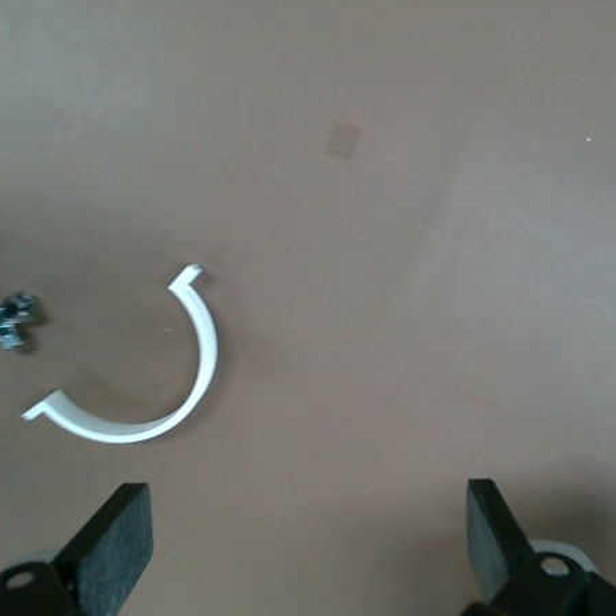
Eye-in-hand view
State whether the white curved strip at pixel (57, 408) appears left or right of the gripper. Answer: Hmm, left.
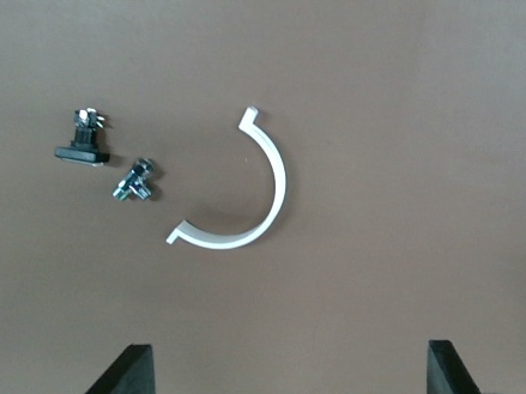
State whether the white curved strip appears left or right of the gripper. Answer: Hmm, left.
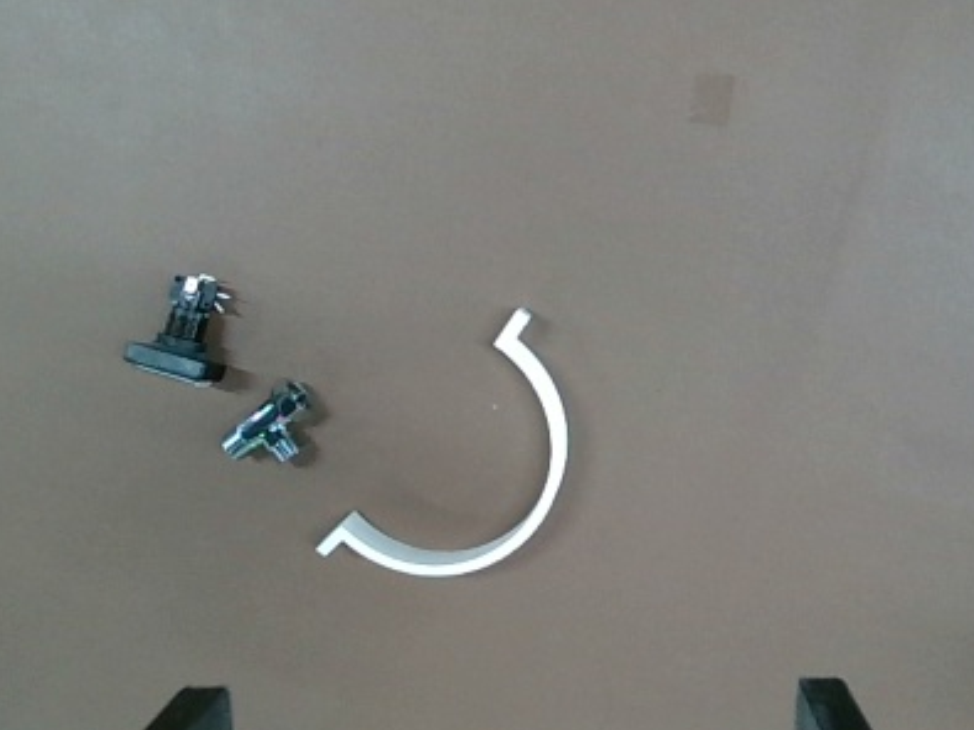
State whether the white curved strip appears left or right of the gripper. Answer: Hmm, left.
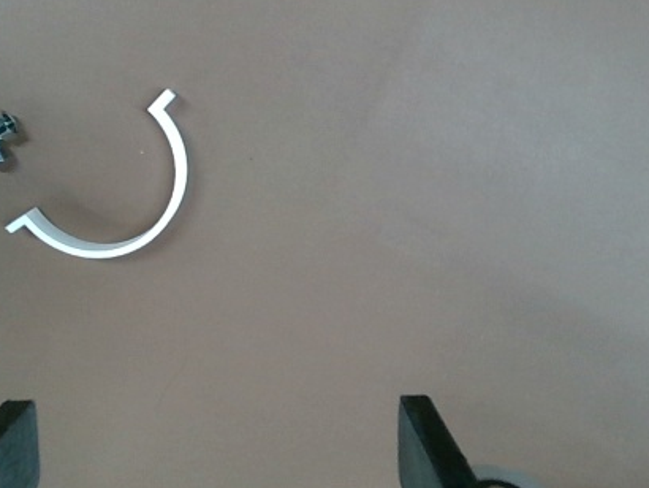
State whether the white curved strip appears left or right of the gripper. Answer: Hmm, left.
